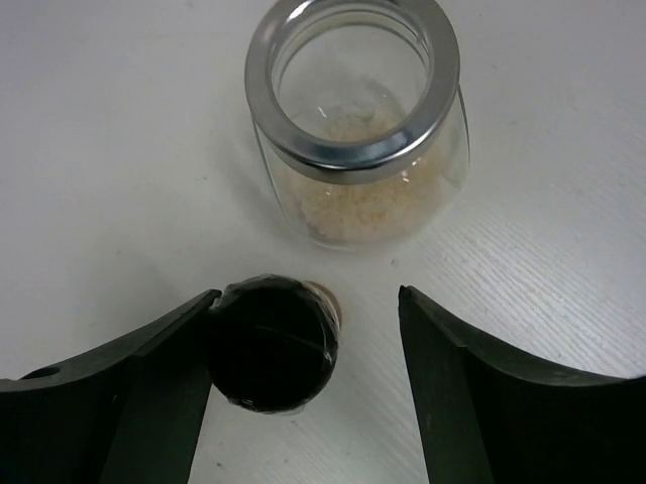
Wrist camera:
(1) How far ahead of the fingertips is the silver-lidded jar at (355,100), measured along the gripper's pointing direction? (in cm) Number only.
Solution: 13.0
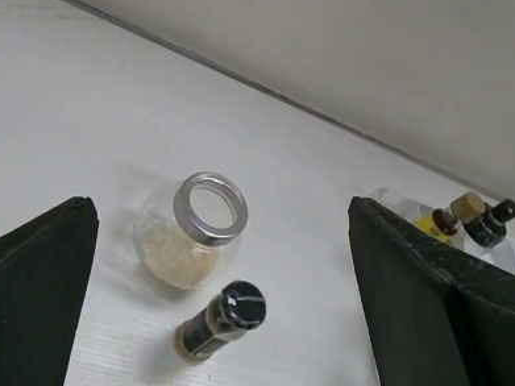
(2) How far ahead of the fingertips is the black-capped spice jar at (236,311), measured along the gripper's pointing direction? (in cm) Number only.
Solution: 7.7
